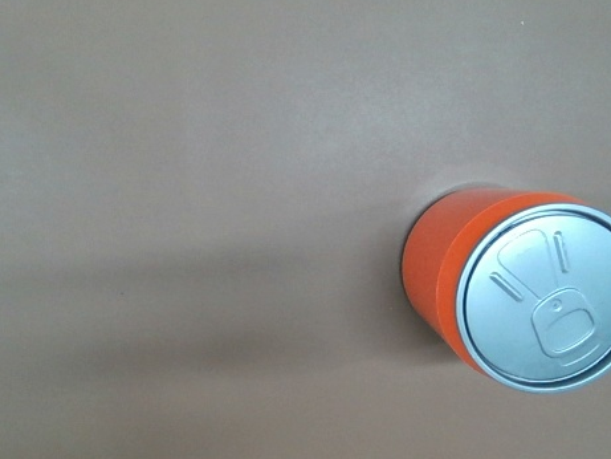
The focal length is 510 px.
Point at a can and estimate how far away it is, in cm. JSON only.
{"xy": [529, 280], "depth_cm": 42.5}
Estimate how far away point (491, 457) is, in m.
0.69
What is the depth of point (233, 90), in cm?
58.2
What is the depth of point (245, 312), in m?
0.64
